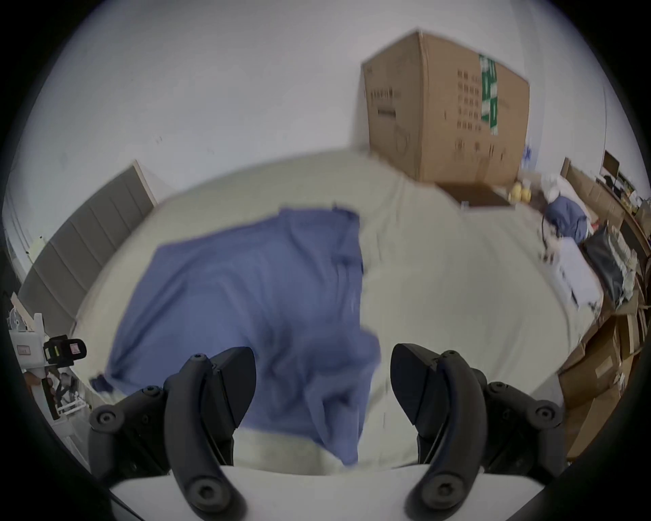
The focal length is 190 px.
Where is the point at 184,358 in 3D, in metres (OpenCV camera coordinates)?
(-0.224, 0.155, 0.227)

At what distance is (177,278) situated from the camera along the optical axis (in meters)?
0.348

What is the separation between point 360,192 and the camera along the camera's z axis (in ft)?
1.740

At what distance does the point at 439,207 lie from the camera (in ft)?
1.442

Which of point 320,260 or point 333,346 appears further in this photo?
point 320,260

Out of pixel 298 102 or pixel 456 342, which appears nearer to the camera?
pixel 456 342

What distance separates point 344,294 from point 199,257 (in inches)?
13.39

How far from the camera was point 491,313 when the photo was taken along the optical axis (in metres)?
0.224

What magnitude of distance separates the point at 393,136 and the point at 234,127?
32.60 inches

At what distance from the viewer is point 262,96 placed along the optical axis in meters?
0.728

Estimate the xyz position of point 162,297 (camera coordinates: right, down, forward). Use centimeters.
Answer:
(-35.3, 8.0, 31.5)

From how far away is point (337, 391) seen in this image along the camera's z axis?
19.3cm

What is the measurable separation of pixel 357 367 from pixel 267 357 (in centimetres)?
12.1

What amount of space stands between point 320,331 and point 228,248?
281 mm

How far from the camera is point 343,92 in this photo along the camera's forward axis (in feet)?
2.509

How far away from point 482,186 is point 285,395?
0.849m

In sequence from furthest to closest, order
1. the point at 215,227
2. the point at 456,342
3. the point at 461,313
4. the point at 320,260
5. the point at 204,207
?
1. the point at 204,207
2. the point at 215,227
3. the point at 320,260
4. the point at 461,313
5. the point at 456,342

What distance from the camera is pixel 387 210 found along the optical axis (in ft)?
1.460

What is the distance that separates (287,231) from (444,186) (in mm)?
532

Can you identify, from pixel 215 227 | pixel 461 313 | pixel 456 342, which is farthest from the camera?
pixel 215 227

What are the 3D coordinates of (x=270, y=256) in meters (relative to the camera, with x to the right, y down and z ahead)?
(-0.105, -0.009, 0.357)

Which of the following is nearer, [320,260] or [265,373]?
[265,373]

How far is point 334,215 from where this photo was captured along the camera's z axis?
0.413m
